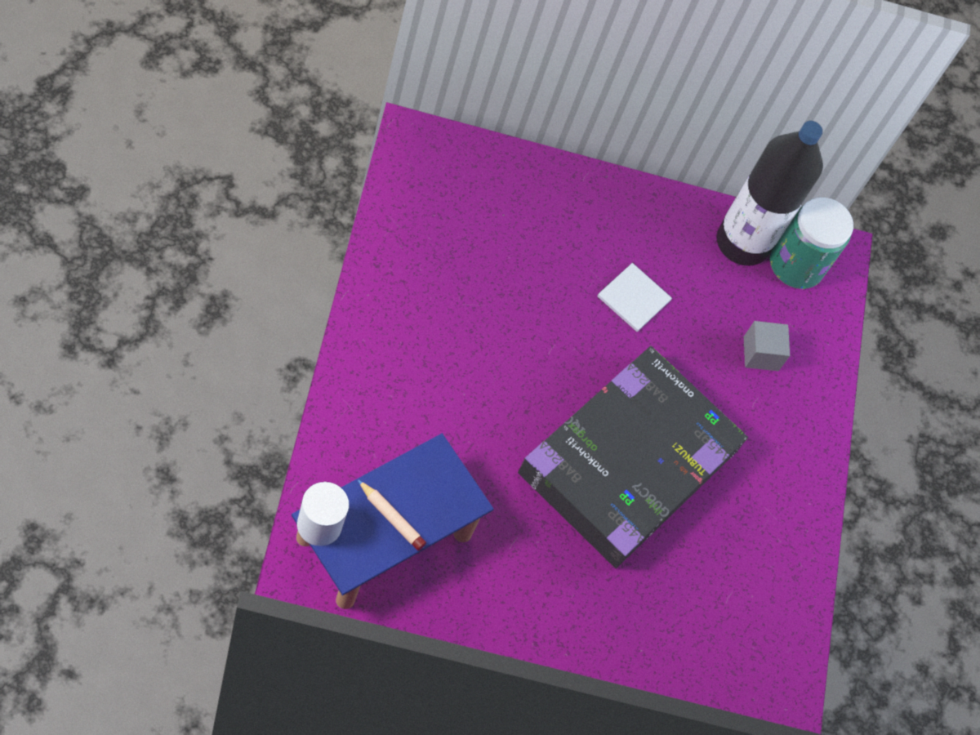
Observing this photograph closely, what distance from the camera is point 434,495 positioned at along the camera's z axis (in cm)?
241.4

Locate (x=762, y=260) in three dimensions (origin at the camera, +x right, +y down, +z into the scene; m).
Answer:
(0.418, -0.165, 2.780)

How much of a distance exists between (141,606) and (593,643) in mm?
1142

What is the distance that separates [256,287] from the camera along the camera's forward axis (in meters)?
3.631

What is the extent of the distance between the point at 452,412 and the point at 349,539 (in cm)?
29.6

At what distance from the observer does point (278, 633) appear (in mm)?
2086

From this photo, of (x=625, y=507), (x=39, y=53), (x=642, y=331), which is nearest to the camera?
(x=625, y=507)

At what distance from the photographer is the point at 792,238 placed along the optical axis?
2699 millimetres

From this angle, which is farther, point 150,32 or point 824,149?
point 150,32

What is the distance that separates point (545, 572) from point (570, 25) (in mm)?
868

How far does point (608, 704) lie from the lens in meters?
2.087

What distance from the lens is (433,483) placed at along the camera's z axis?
242.2 centimetres

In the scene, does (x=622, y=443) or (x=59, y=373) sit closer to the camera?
(x=622, y=443)

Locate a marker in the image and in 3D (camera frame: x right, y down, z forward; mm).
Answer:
(394, 517), at (-126, 196, 2373)

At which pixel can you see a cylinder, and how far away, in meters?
(322, 514), 2.293 meters

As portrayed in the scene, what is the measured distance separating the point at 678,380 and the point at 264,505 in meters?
1.106

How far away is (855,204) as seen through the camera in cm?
400.4

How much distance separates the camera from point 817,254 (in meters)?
2.683

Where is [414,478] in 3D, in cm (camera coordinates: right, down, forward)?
(-10.1, 14.8, 242.0)
